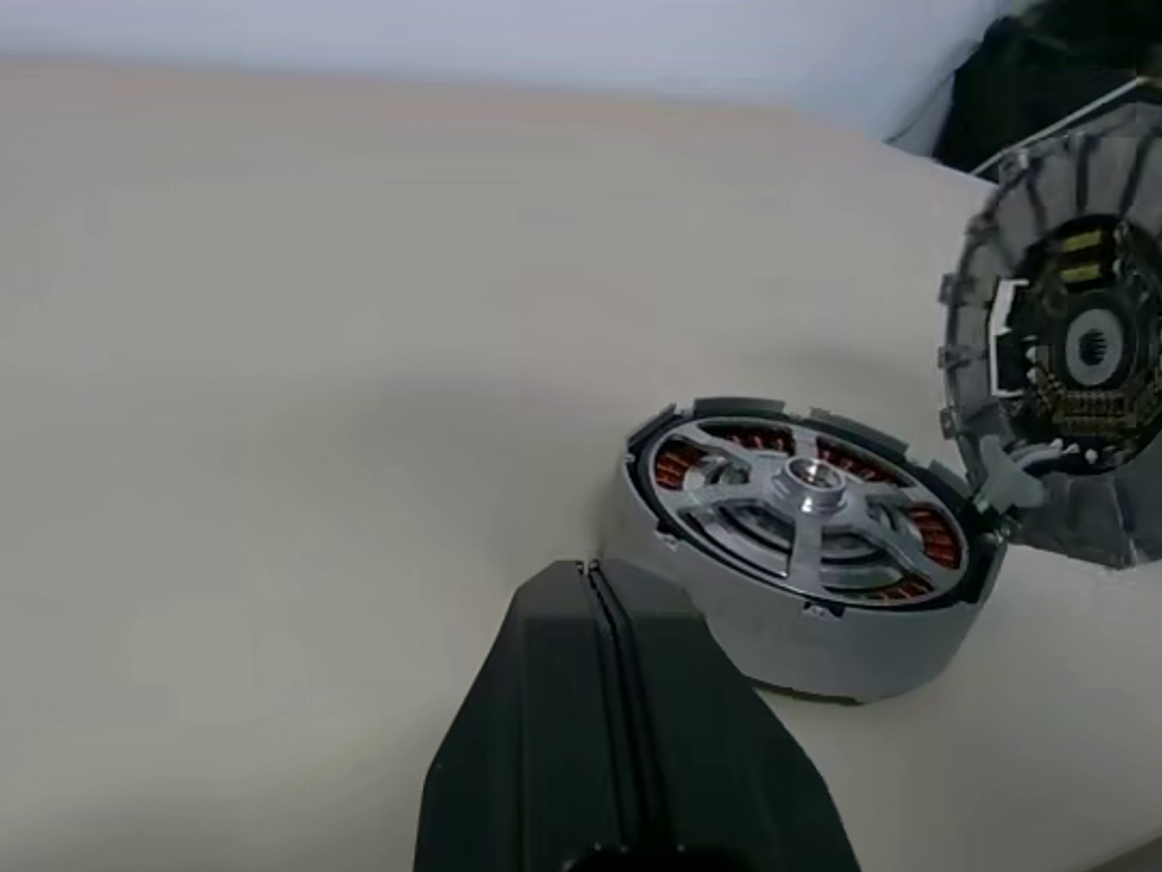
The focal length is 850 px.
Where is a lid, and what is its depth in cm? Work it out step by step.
Position in the image: (1072, 355)
Edges: (1071, 132), (1071, 555)
Size in the image = 555 - 132 = 423 px
Actual size ≈ 8.1 cm
Distance from the camera = focal length · actual size / size in the image = 850 · 8.1 / 423 = 16.3 cm
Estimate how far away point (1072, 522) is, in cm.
16.7
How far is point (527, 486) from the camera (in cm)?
24.1
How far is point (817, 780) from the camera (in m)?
0.065
